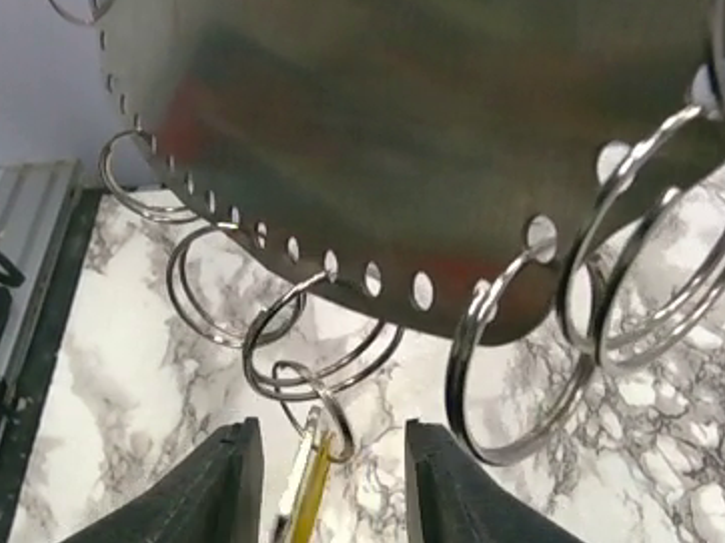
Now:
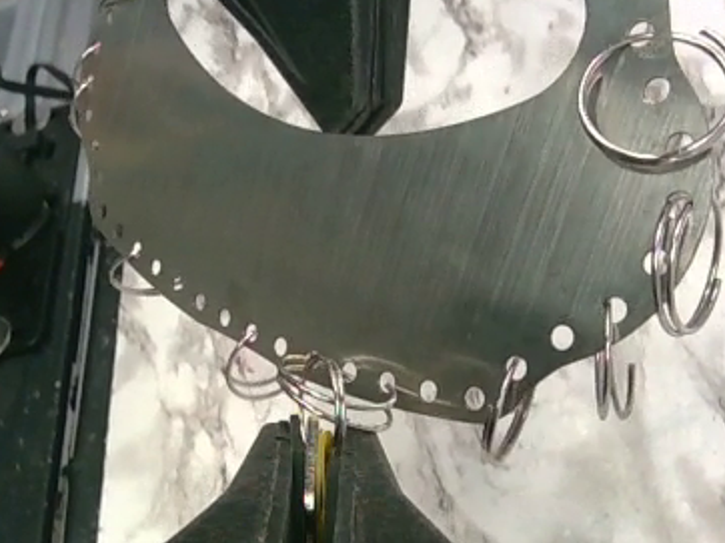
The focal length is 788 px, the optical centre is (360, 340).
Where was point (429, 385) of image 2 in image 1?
moved
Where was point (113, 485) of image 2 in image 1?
out of view
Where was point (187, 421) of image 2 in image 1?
out of view
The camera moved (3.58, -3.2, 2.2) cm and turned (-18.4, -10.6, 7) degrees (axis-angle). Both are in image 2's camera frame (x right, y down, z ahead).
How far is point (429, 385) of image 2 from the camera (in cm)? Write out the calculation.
In image 1: it moved, so can't triangulate
Estimated depth ≈ 14.7 cm
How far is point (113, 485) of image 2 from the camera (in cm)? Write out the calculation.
In image 1: out of view, so can't triangulate
Estimated depth ≈ 39.3 cm
